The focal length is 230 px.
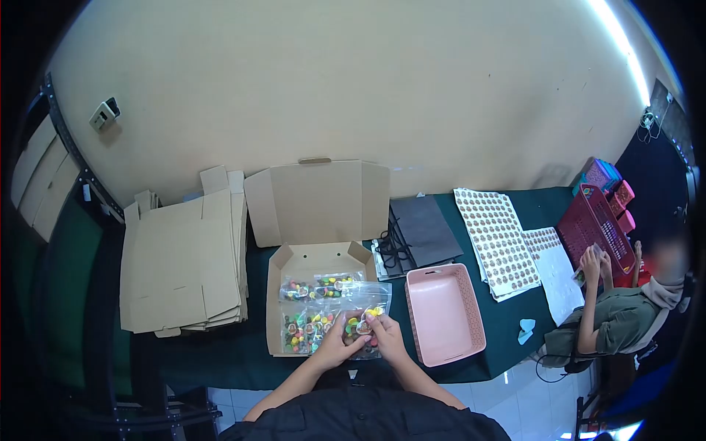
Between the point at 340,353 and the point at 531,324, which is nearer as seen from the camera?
the point at 340,353

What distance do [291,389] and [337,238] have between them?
0.560 metres

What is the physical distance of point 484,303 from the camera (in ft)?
2.227

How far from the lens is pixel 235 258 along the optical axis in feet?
1.690

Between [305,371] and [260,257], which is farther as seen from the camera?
[260,257]

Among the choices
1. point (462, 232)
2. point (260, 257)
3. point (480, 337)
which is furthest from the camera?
point (462, 232)

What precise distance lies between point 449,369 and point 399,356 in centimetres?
33.4

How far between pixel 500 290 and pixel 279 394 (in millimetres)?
804

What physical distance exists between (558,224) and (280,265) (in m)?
1.599

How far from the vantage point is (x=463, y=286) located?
0.720 m

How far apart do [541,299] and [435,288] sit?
543mm

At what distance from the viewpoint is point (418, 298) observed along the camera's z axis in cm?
65.8

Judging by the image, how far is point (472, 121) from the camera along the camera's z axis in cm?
73.3

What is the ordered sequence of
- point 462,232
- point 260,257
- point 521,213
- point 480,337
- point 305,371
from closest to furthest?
point 305,371, point 480,337, point 260,257, point 462,232, point 521,213

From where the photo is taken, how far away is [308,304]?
2.227 ft

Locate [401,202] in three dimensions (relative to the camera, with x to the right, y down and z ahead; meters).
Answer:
(0.181, -0.087, 0.904)

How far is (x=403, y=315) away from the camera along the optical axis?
705mm

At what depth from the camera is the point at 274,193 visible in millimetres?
716

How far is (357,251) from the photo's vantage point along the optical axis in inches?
30.32

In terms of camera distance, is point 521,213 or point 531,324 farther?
point 521,213

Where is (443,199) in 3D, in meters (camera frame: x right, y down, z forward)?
(0.389, -0.111, 0.955)

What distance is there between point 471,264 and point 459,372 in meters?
0.406

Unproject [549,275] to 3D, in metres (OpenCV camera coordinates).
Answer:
(0.913, 0.245, 0.757)
